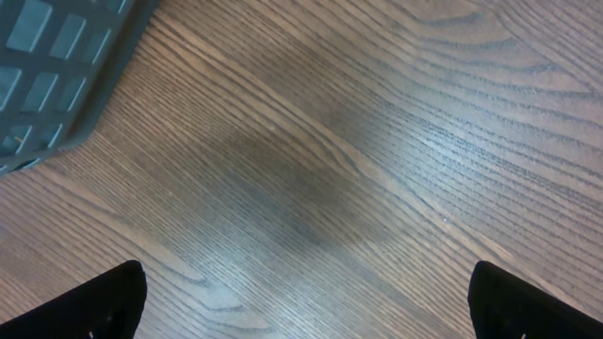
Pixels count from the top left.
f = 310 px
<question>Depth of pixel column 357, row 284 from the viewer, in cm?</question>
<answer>Around 24.4 cm</answer>
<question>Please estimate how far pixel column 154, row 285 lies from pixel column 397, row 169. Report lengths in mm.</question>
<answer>Around 227 mm</answer>
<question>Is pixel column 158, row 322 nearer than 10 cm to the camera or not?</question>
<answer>No</answer>
